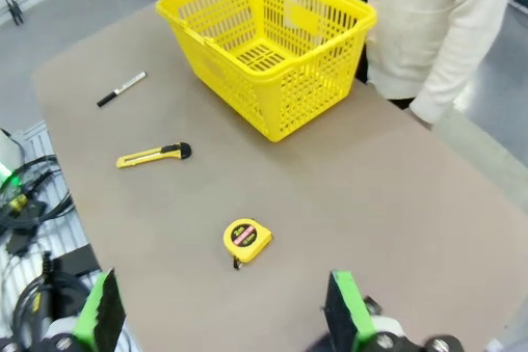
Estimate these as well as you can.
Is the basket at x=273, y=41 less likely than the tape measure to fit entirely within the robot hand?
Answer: yes
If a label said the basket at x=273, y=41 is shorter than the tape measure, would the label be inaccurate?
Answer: yes
